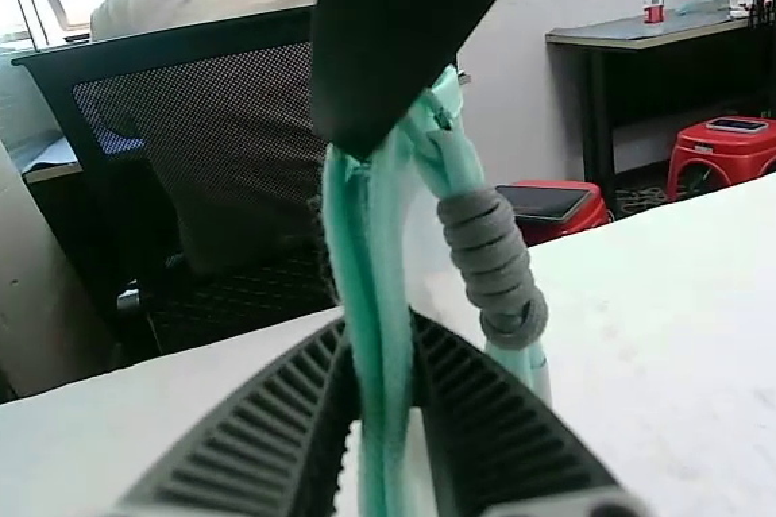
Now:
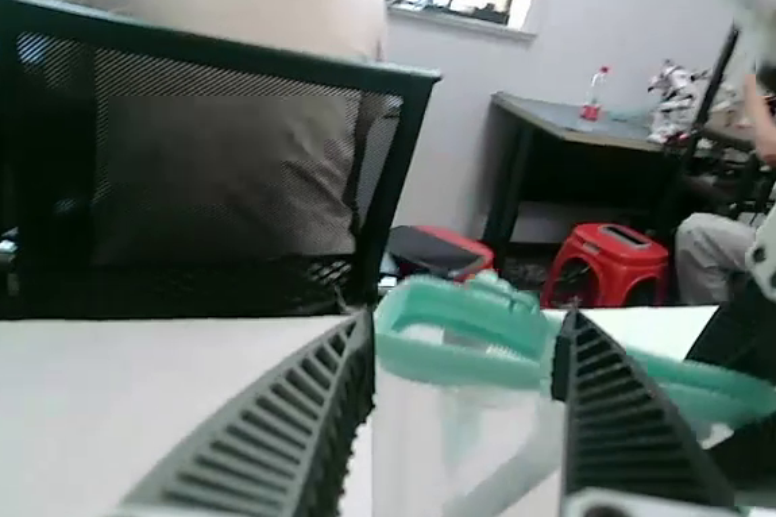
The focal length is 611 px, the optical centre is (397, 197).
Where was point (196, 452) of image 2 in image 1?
on the gripper
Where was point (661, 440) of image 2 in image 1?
on the gripper
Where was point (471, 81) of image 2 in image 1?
[519, 28]
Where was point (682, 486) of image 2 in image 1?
on the gripper
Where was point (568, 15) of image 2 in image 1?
out of view
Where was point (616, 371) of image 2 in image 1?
on the gripper
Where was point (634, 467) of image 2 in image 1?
on the gripper
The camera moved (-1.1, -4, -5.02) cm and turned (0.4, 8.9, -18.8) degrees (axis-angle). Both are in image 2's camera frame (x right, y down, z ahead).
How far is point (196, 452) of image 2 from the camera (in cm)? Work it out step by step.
Same point in image 1: it moves with the camera, so can't triangulate
Estimated depth ~ 8.7 cm
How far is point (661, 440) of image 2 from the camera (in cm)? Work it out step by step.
Same point in image 1: it moves with the camera, so can't triangulate
Estimated depth ~ 8.7 cm
